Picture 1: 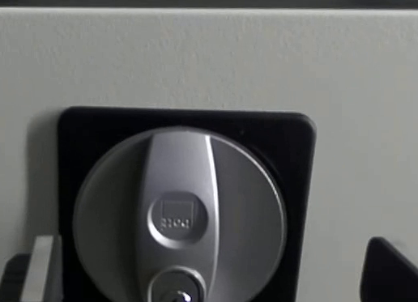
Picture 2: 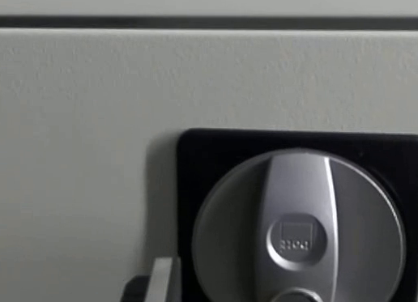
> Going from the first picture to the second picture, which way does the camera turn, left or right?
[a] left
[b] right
a
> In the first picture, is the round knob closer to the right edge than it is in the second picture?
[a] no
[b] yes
a
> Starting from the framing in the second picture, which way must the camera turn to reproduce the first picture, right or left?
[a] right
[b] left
a
